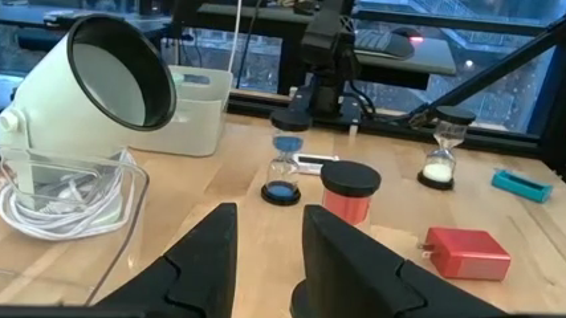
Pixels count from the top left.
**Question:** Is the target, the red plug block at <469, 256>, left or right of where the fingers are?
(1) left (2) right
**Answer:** (2)

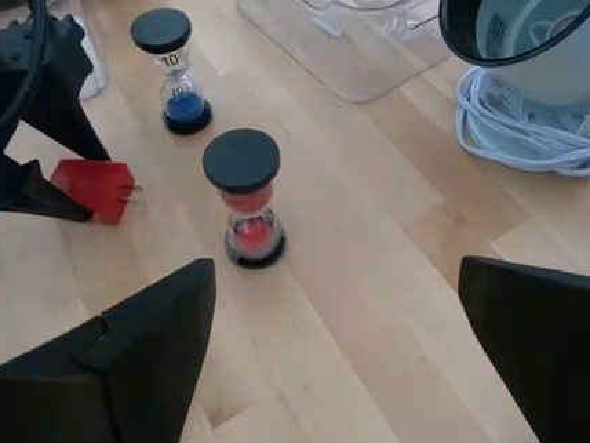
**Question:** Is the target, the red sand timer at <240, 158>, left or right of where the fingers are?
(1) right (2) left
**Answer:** (2)

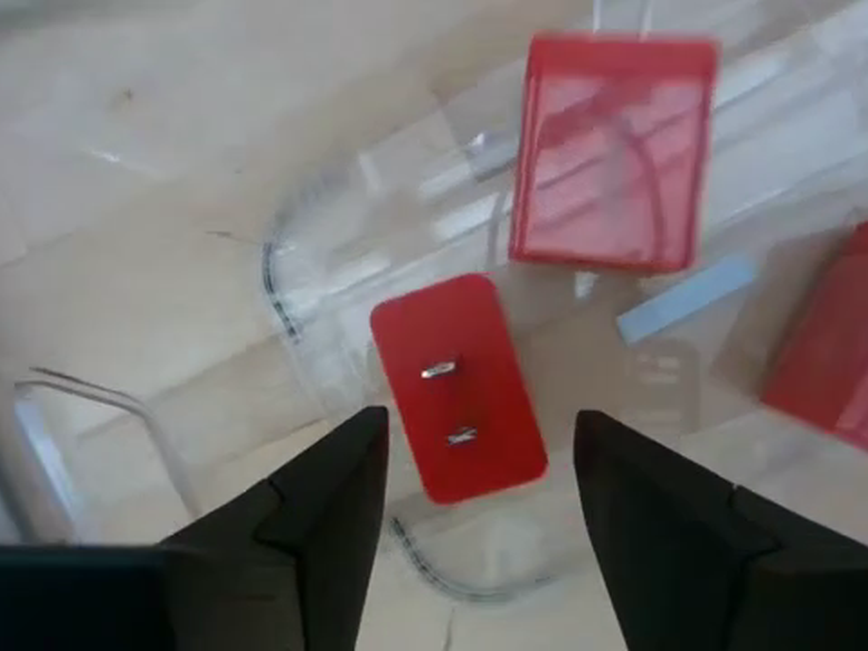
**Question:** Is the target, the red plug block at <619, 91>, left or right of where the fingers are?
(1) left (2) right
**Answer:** (2)

